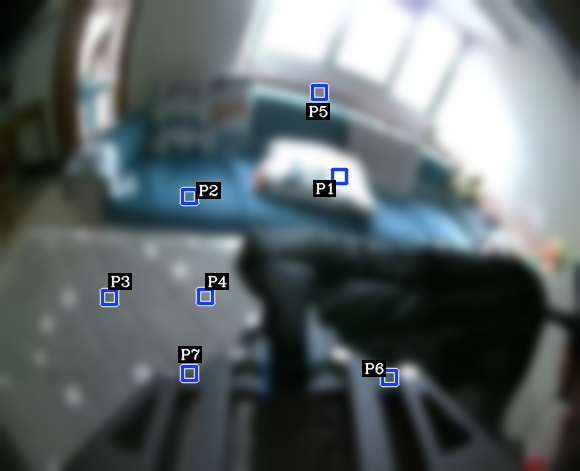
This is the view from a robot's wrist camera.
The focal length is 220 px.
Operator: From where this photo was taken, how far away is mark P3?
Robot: 21 cm
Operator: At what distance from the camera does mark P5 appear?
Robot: 151 cm
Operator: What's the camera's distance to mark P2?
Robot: 92 cm
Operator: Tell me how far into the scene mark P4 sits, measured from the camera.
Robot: 26 cm
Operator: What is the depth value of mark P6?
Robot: 7 cm
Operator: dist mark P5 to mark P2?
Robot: 141 cm
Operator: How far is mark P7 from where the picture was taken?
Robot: 6 cm
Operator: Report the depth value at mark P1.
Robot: 118 cm
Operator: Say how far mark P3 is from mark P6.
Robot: 30 cm
